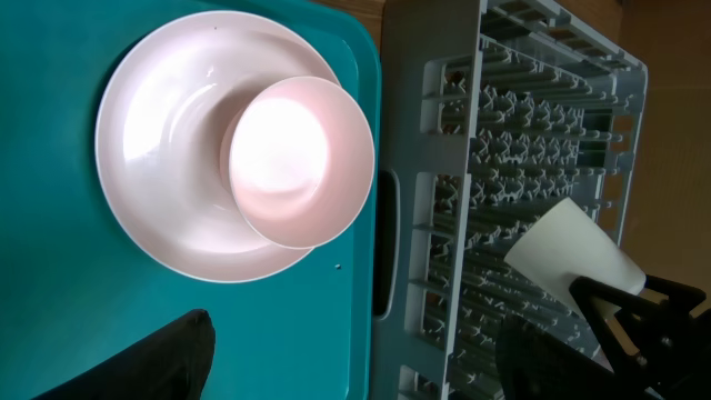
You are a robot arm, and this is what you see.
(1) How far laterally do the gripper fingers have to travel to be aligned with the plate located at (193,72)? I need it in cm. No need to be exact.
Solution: 11 left
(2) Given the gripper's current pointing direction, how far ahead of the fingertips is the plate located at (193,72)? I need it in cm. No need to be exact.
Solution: 18
